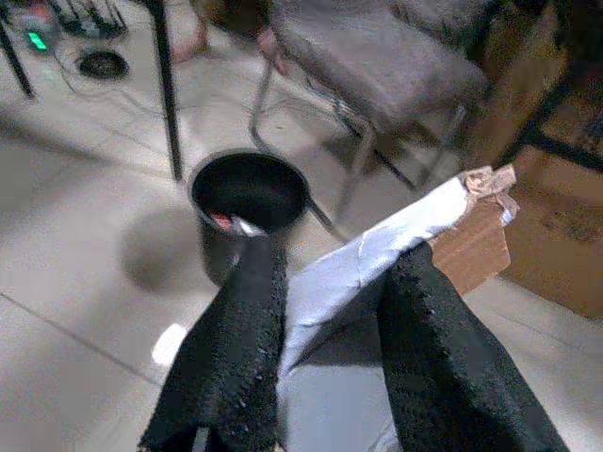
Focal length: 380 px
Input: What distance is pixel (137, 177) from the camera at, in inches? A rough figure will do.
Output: ~40 in
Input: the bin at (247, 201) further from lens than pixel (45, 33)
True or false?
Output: false
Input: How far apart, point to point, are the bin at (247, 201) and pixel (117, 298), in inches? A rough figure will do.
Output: ~14 in
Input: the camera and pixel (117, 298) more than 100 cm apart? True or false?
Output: false
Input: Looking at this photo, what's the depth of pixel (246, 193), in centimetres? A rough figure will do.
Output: ~91 cm
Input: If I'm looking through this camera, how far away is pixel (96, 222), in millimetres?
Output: ~913 mm
